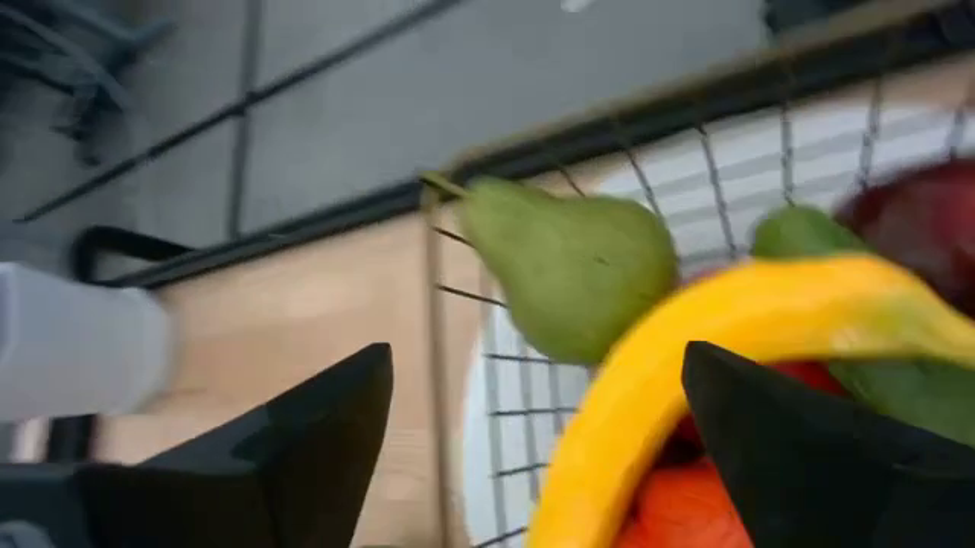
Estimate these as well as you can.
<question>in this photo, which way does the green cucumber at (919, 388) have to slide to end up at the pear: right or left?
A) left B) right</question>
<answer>A</answer>
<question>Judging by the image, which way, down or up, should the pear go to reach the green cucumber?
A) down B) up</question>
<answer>A</answer>
